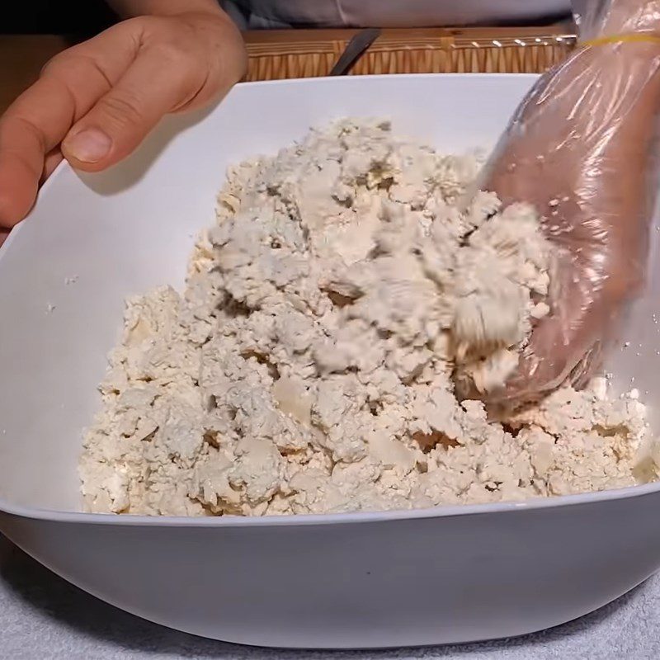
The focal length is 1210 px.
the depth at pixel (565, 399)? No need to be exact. About 20 in
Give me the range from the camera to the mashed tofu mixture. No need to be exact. About 18 in
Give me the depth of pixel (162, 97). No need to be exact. About 21 in
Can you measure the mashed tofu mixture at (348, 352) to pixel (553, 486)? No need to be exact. About 4 in
